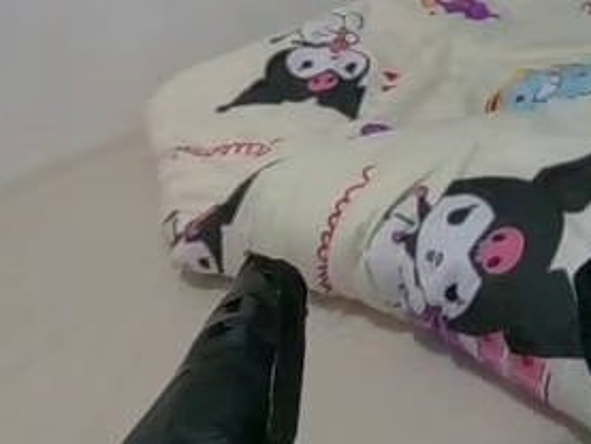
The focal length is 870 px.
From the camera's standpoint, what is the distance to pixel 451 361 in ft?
2.426

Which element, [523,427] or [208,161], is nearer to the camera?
[523,427]

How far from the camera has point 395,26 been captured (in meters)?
1.224

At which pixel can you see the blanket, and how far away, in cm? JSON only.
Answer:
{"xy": [517, 205], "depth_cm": 68.5}

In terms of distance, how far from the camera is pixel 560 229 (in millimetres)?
651

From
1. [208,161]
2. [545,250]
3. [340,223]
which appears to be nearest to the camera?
[545,250]

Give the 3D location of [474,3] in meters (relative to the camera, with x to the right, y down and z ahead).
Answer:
(0.253, -0.308, 1.214)

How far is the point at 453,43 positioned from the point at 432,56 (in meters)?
0.037

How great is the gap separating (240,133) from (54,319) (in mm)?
320

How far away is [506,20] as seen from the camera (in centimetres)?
116.7

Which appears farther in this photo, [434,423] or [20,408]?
[20,408]

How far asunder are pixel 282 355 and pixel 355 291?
0.712 m

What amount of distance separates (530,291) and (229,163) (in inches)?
19.85

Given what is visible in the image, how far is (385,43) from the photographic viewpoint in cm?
120.3

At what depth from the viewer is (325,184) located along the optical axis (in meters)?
0.823

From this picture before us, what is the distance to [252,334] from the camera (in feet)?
0.284

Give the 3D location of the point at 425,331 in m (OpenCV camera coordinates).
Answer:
(0.117, 0.099, 0.780)

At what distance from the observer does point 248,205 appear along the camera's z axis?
0.863 meters
